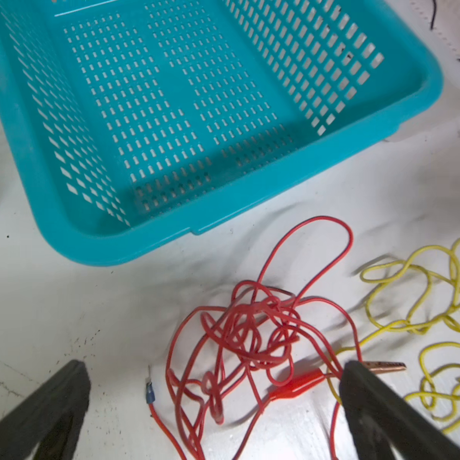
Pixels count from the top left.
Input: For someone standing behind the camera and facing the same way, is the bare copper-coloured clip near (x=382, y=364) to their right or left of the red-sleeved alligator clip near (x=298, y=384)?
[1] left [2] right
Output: [2] right
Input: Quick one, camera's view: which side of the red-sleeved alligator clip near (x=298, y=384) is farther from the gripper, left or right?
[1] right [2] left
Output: [1] right
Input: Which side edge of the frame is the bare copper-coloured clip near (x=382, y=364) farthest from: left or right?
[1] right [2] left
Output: [2] left
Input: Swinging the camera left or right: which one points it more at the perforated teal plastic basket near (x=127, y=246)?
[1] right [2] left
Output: [2] left
